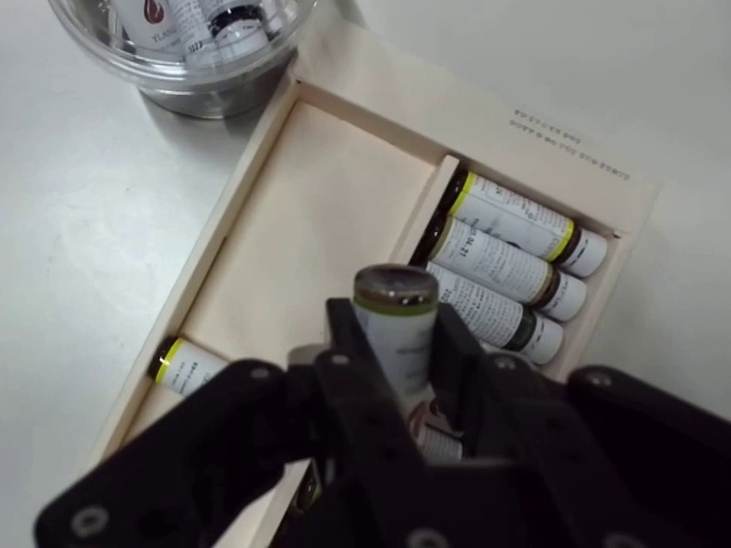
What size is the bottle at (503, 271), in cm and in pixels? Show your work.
Actual span ≈ 8.2 cm
Edge pixels: (424, 235), (581, 307)
Span in the image = √((581 - 424)² + (307 - 235)²) = 173 px
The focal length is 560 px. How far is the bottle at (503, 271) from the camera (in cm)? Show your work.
Distance = focal length · actual span / span in the image = 560 · 8.2 / 173 = 26.5 cm
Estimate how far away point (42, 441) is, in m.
0.288
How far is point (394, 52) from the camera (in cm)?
27.0
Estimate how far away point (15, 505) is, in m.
0.286
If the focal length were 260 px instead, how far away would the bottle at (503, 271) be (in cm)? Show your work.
Distance = focal length · actual span / span in the image = 260 · 8.2 / 173 = 12.3 cm
